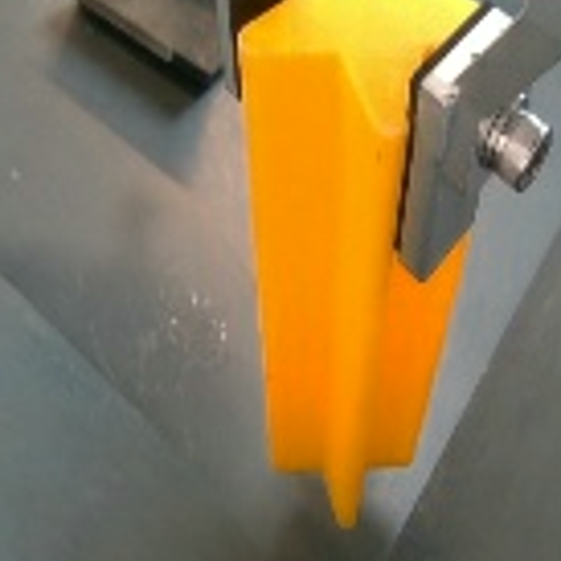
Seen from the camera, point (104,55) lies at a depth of 408mm.
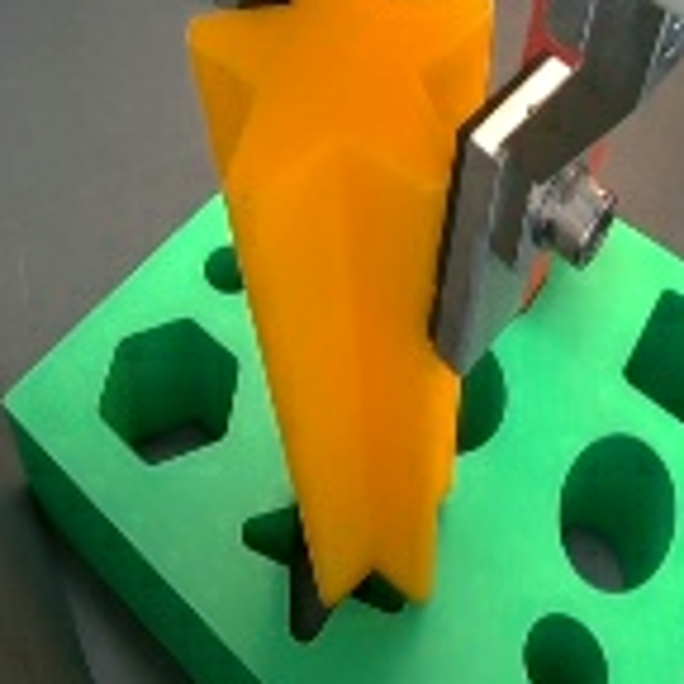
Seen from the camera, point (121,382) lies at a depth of 295mm.
